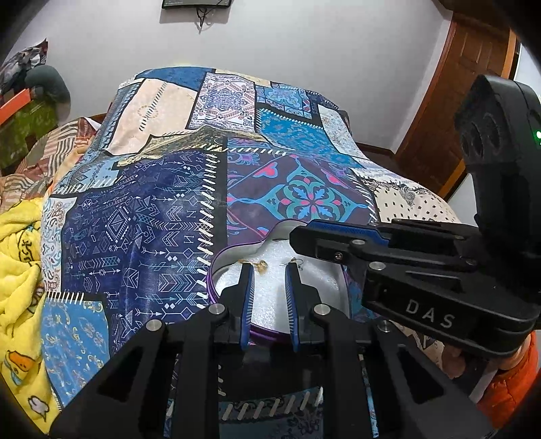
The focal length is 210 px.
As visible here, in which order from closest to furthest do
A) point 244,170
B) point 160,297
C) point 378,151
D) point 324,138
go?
point 160,297 → point 244,170 → point 324,138 → point 378,151

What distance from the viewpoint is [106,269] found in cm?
13.8

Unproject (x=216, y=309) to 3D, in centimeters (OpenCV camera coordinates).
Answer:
(-2.2, 3.7, 7.6)

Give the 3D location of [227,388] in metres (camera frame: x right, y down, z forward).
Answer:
(-0.028, 0.110, 0.098)

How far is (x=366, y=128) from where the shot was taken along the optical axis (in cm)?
169.7

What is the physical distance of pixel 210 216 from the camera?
18.9 cm

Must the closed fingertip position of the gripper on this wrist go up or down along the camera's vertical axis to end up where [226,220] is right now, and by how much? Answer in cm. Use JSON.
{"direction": "up", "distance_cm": 3.2}

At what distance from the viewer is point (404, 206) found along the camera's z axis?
29.5cm

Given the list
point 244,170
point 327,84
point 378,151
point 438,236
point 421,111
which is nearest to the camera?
point 438,236

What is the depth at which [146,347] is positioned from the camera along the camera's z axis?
5.1 centimetres

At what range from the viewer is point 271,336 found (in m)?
0.107

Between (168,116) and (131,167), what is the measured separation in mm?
266

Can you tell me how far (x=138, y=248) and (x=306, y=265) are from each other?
0.440 feet

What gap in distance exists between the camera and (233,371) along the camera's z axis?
0.349 ft

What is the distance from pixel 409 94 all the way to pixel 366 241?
2237 millimetres

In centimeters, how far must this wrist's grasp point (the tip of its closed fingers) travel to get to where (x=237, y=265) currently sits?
2.7

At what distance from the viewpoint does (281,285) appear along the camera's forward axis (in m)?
0.140

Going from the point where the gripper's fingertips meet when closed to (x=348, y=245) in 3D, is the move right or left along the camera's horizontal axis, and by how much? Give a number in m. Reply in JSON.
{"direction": "right", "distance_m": 0.041}

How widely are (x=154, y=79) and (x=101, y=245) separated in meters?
0.517

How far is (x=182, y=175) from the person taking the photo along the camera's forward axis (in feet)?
0.680

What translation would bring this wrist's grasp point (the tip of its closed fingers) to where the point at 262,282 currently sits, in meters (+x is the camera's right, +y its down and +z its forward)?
(-0.006, 0.010, 0.009)

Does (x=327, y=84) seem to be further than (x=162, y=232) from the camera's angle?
Yes

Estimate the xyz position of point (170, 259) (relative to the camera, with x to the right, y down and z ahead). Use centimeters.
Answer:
(-8.1, 3.4, 15.2)

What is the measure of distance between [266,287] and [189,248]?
7.4cm

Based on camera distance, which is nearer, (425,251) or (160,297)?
(425,251)

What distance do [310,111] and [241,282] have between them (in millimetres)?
671

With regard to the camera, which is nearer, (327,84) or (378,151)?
(327,84)
